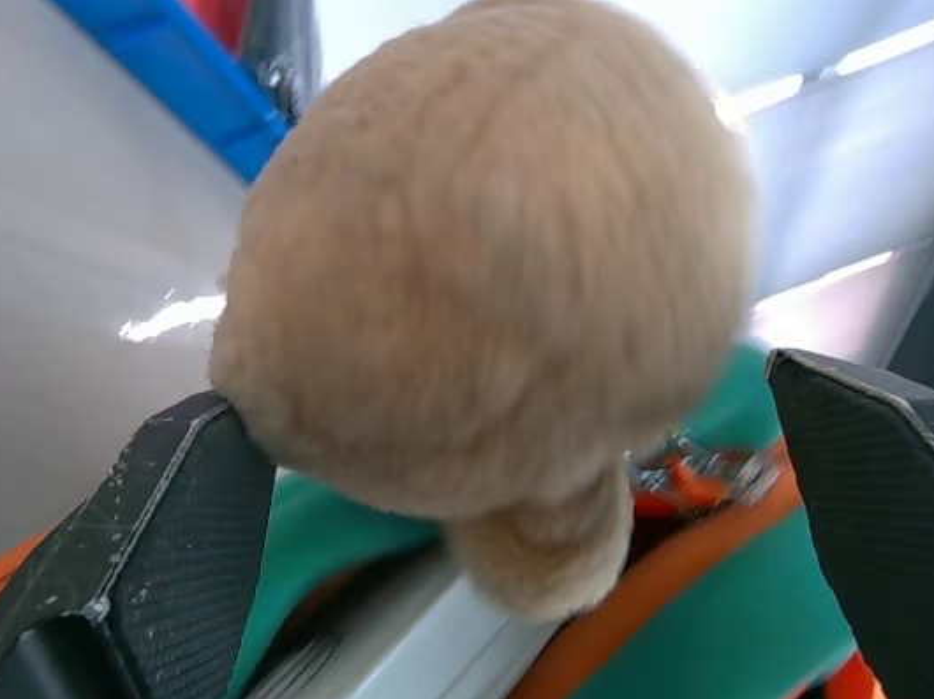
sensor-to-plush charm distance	76 mm
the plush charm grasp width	65 mm
